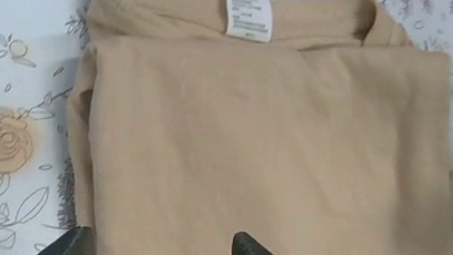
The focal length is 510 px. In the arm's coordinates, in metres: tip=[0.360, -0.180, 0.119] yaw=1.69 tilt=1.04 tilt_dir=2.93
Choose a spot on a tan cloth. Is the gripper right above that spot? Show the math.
Tan cloth: pixel (304, 140)
Where the gripper would land: (56, 233)
Gap right in the image ≈ 0.124 m
Gap up in the image ≈ 0.050 m
Image right, in the arm's axes = (cos(yaw), sin(yaw)) = (cos(1.69), sin(1.69)) = (-0.119, 0.993)
Image up, in the arm's axes = (-sin(yaw), cos(yaw)) = (-0.993, -0.119)
Move = gap right * image right + gap up * image up = 0.124 * (-0.119, 0.993) + 0.050 * (-0.993, -0.119) = (-0.064, 0.117) m
New position = tip + move = (0.360, -0.180) + (-0.064, 0.117) = (0.296, -0.063) m
Distance to move = sqrt((-0.064)^2 + 0.117^2) = 0.133 m
Lined up (within 0.02 m)? 0.133 >= 0.02, so no
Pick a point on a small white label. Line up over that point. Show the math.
Small white label: pixel (249, 7)
Where the gripper would land: (56, 233)
Gap right in the image ≈ 0.102 m
Gap up in the image ≈ 0.125 m
Image right, in the arm's axes = (cos(yaw), sin(yaw)) = (cos(1.69), sin(1.69)) = (-0.119, 0.993)
Image up, in the arm's axes = (-sin(yaw), cos(yaw)) = (-0.993, -0.119)
Move = gap right * image right + gap up * image up = 0.102 * (-0.119, 0.993) + 0.125 * (-0.993, -0.119) = (-0.136, 0.086) m
New position = tip + move = (0.360, -0.180) + (-0.136, 0.086) = (0.224, -0.094) m
Distance to move = sqrt((-0.136)^2 + 0.086^2) = 0.161 m
Lined up already (within 0.02 m)? 0.161 >= 0.02, so no
